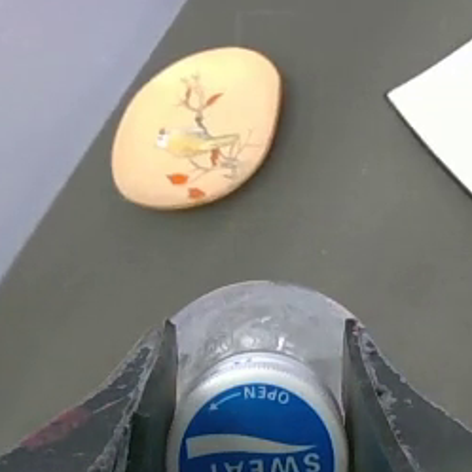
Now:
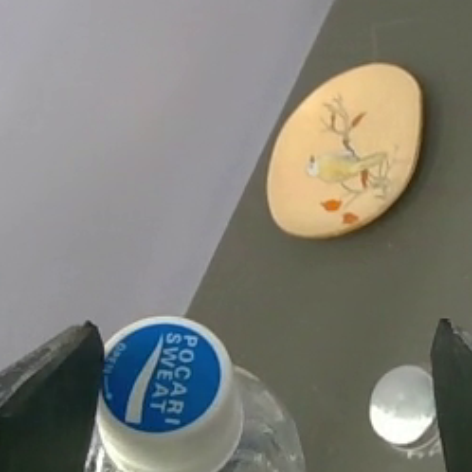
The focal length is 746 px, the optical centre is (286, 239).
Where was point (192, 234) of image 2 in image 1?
[22, 190]
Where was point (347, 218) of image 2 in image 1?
[193, 193]
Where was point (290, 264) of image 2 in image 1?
[128, 232]
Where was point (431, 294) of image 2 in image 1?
[270, 275]
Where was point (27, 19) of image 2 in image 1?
out of view
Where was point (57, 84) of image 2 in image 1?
out of view
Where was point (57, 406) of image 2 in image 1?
on the gripper
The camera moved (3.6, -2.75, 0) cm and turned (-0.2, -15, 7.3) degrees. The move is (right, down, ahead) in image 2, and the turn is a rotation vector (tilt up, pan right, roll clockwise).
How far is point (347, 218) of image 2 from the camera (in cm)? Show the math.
Match in image 1: (193, 193)
Lens distortion: small
Corrected for the turn = (193, 193) rotated by (0.2, 15, -7.3) degrees = (384, 190)
Parallax in x = 384 − 347 = 37 px
Pixels from centre = 384 − 286 = 98 px
Depth = (focal length × move right − pixels from centre × move ahead) ÷ parallax = (746 × 3.6 − 98 × 0) ÷ 37 = (2685.6 − 0) ÷ 37 = 2685.6 ÷ 37 = 72.6 cm
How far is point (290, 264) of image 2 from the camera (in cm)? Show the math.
Match in image 1: (128, 232)
Lens distortion: small
Corrected for the turn = (128, 232) rotated by (0.2, 15, -7.3) degrees = (325, 237)
Parallax in x = 325 − 290 = 35 px
Pixels from centre = 325 − 286 = 39 px
Depth = (focal length × move right − pixels from centre × move ahead) ÷ parallax = (746 × 3.6 − 39 × 0) ÷ 35 = (2685.6 − 0) ÷ 35 = 2685.6 ÷ 35 = 76.7 cm
